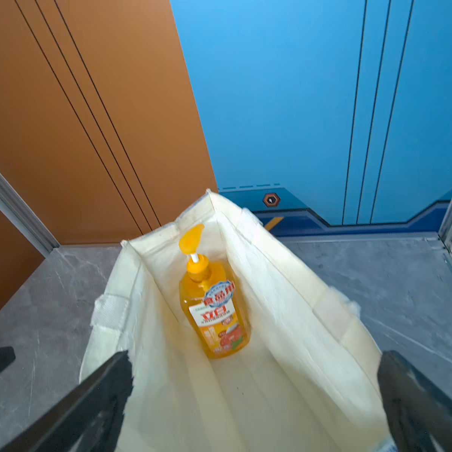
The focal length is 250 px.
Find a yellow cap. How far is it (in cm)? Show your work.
Pixel: (191, 239)
Opposite edges: (190, 229), (196, 273)
Apparent size = sqrt((196 - 190)^2 + (273 - 229)^2) = 44 px
Actual size ≈ 6.2 cm
Depth = focal length * actual size / apparent size = 250 * 6.2 / 44 = 35.2 cm
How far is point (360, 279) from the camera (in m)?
0.585
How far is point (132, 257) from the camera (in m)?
0.347
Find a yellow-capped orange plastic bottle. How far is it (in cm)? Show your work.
Pixel: (211, 300)
Opposite edges: (180, 302), (235, 282)
Apparent size = sqrt((235 - 180)^2 + (302 - 282)^2) = 59 px
Actual size ≈ 8.9 cm
Depth = focal length * actual size / apparent size = 250 * 8.9 / 59 = 37.7 cm
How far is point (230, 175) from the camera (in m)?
0.637
